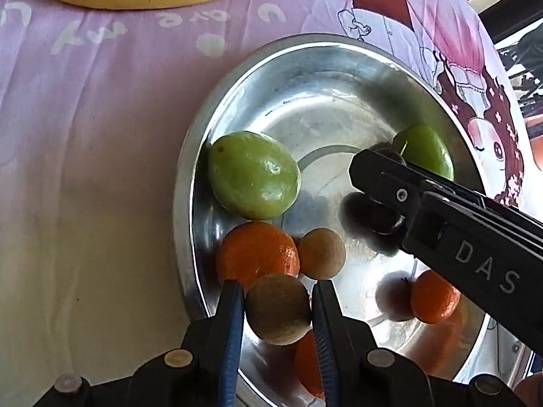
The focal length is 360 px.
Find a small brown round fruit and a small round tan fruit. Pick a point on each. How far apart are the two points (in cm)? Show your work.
Small brown round fruit: pixel (322, 255), depth: about 17.9 cm
Small round tan fruit: pixel (277, 299), depth: about 12.1 cm
Difference across the image: about 2.4 cm
Depth difference = 17.9 - 12.1 = 5.8 cm
Straight-line distance = sqrt(difference across the image^2 + depth difference^2) = sqrt(2.4^2 + 5.8^2) = 6.3 cm
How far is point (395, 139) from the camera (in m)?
0.23
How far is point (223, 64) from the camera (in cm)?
19.6
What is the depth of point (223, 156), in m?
0.14
